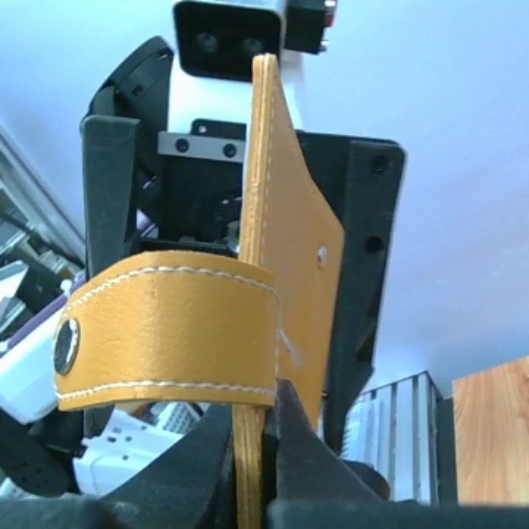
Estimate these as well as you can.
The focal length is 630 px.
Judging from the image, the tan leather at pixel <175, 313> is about 0.03 meters long.
